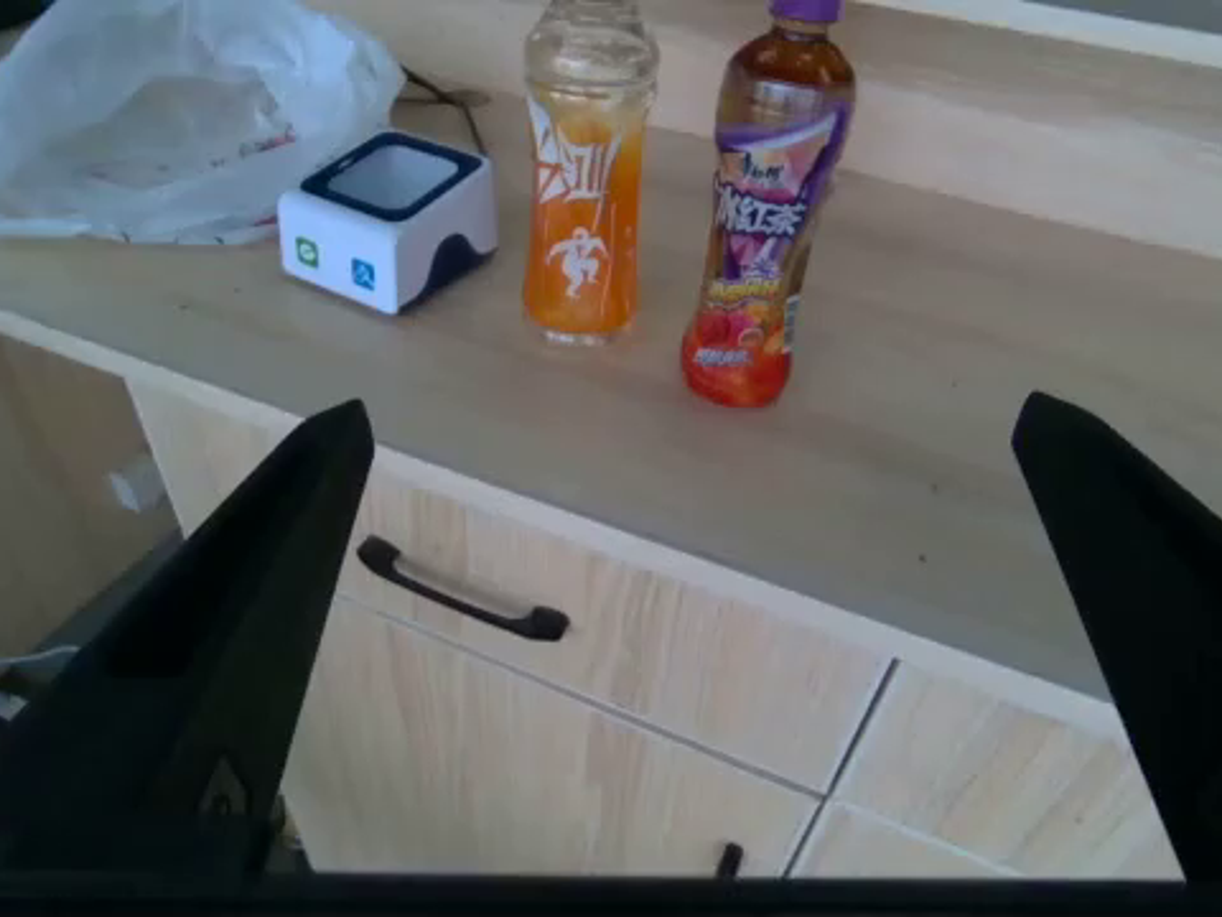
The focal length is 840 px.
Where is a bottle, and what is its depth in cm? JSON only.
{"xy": [594, 49], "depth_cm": 38.8}
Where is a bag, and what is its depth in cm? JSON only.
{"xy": [164, 110], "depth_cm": 71.4}
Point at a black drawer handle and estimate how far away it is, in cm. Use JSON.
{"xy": [543, 625], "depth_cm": 45.5}
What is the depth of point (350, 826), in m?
0.893
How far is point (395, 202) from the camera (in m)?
0.513
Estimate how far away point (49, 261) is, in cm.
54.8
